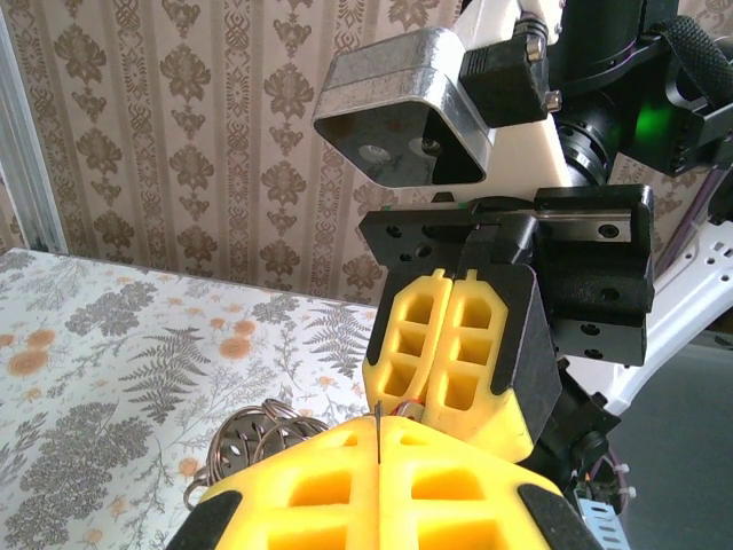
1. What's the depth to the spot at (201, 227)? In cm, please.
72.7cm
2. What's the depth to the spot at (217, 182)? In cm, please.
68.0cm
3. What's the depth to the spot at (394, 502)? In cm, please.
6.1cm
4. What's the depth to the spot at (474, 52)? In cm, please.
11.1cm
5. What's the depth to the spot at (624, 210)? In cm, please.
13.6cm
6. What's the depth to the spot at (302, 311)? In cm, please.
68.1cm
